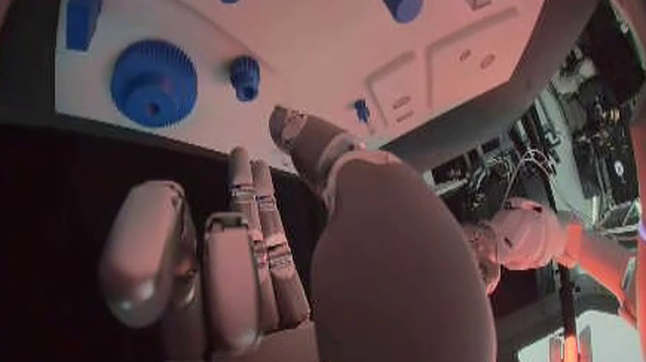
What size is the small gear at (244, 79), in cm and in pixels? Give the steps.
True size ≈ 2.5 cm
Edge pixels: (244, 57), (244, 101)
Size in the image = 101 - 57 = 44 px
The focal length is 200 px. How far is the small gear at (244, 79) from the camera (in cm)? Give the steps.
Distance from the camera = focal length · true size / size in the image = 200 · 2.5 / 44 = 11.4 cm
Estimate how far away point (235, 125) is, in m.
0.179
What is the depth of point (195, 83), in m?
0.113
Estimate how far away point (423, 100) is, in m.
0.219
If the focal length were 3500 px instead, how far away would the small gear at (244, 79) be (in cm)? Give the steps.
Distance from the camera = focal length · true size / size in the image = 3500 · 2.5 / 44 = 198.9 cm
